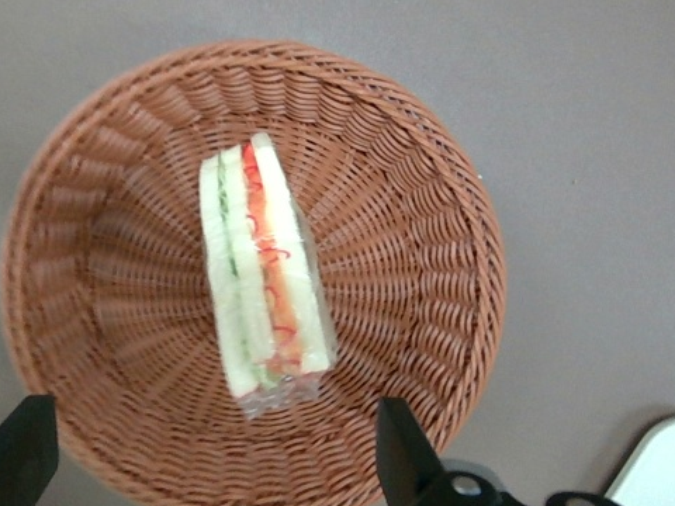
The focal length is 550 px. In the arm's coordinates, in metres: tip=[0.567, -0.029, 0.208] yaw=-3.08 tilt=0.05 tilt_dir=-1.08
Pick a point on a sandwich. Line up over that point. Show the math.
Sandwich: pixel (265, 271)
Where the gripper would land: (238, 320)
Error right in the image: about 0.012 m
Error up in the image: about 0.020 m
Image right, in the arm's axes = (cos(yaw), sin(yaw)) = (cos(-3.08), sin(-3.08)) = (-0.998, -0.062)
Image up, in the arm's axes = (-sin(yaw), cos(yaw)) = (0.062, -0.998)
Move = error right * image right + error up * image up = 0.012 * (-0.998, -0.062) + 0.020 * (0.062, -0.998) = (-0.011, -0.021) m
New position = tip + move = (0.567, -0.029) + (-0.011, -0.021) = (0.556, -0.050) m
Length of the move = sqrt((-0.011)^2 + (-0.021)^2) = 0.024 m
Lined up before moving (within 0.02 m)? 0.024 >= 0.02, so no
